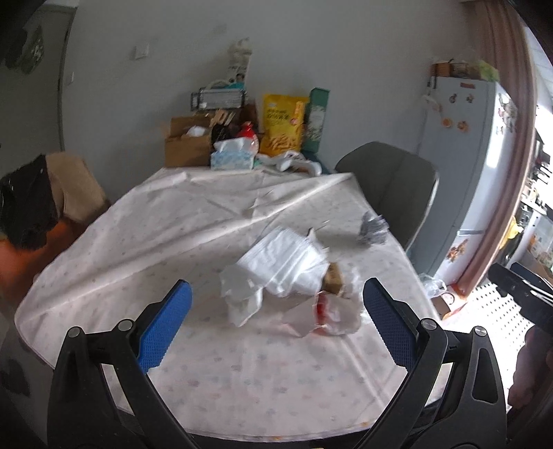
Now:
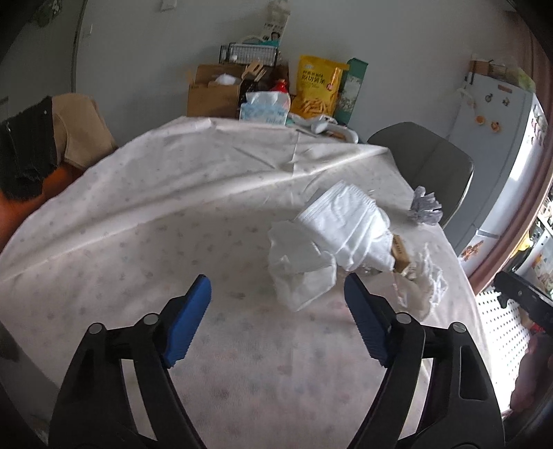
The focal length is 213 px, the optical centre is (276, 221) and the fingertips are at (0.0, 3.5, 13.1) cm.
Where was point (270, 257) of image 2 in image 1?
[222, 291]
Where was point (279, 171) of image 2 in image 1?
[241, 218]
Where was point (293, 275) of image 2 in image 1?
[241, 302]
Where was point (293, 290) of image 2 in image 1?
[241, 313]
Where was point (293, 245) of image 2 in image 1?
[237, 282]
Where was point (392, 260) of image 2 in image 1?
[318, 285]
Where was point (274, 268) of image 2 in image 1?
[226, 298]
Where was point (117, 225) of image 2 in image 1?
[118, 274]
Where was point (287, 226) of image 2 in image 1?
[233, 268]
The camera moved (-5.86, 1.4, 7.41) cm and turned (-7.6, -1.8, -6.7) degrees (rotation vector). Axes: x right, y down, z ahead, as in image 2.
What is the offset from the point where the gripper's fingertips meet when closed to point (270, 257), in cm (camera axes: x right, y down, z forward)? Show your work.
Match in image 1: (222, 291)
Lens distortion: too large to triangulate
Depth by eye ≈ 16.8 cm
Right of the camera = (x - centre x) * depth / focal length = (270 - 276) * 16.8 / 213 = -0.5 cm
Down from the camera = (y - centre y) * depth / focal length = (257 - 221) * 16.8 / 213 = 2.8 cm
From the fingertips = (right, down, depth) - fingertips = (-0.5, 2.8, 16.8) - (0.0, 3.5, 13.1) = (-0.5, -0.7, 3.7) cm
Between the fingers? no
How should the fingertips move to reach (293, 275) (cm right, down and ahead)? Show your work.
Match in image 1: (241, 302)
Lens distortion: too large to triangulate
Depth by eye ≈ 15.3 cm
Right of the camera = (x - centre x) * depth / focal length = (293 - 276) * 15.3 / 213 = 1.2 cm
Down from the camera = (y - centre y) * depth / focal length = (275 - 221) * 15.3 / 213 = 3.9 cm
From the fingertips = (right, down, depth) - fingertips = (1.2, 3.9, 15.3) - (0.0, 3.5, 13.1) = (1.2, 0.4, 2.2) cm
Between the fingers? no
